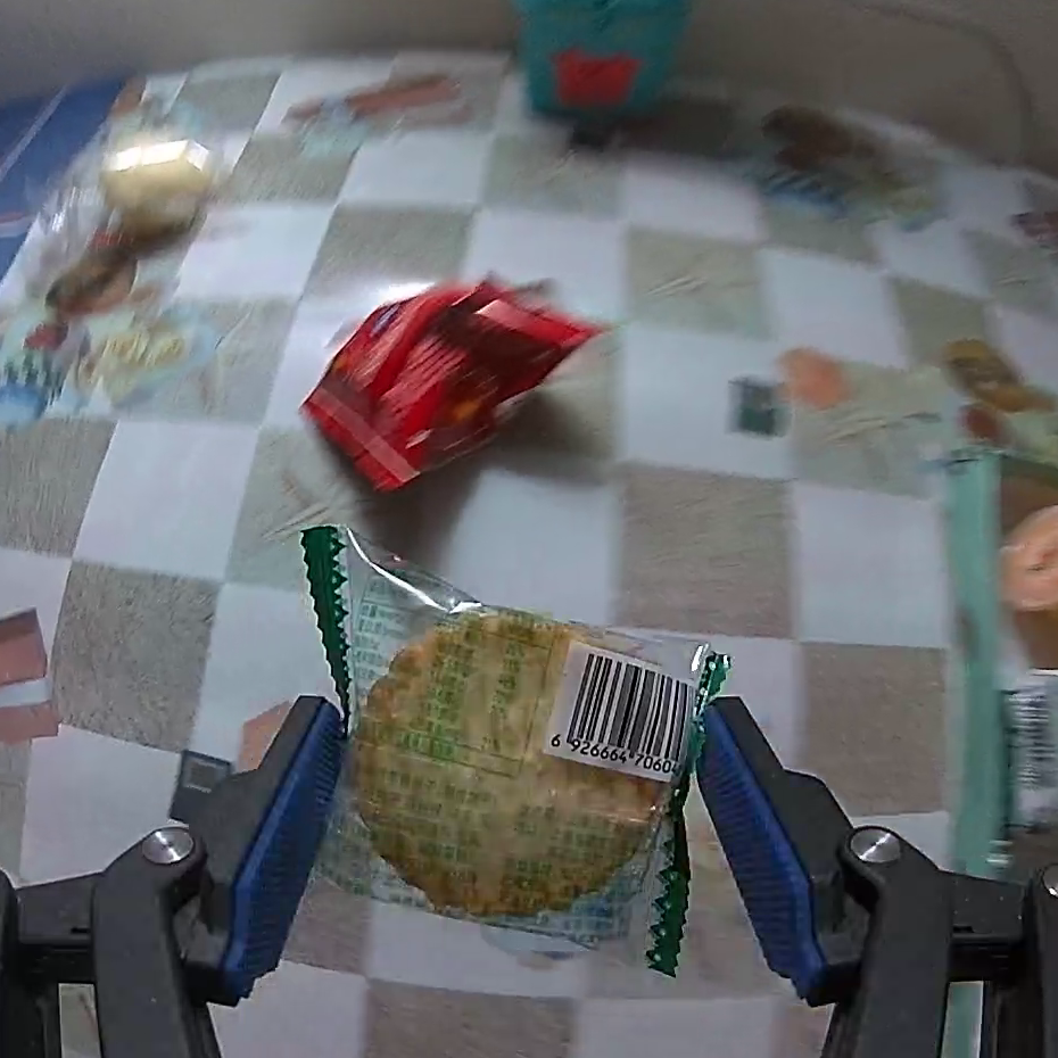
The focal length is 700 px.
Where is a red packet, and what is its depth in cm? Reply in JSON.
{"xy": [431, 373], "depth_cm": 21.4}
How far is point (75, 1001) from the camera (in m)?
0.164
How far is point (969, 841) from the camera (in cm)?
18.6
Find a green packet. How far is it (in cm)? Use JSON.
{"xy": [519, 753], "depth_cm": 10.2}
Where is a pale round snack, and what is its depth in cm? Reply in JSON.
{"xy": [494, 825], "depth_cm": 10.0}
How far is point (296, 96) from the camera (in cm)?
32.7
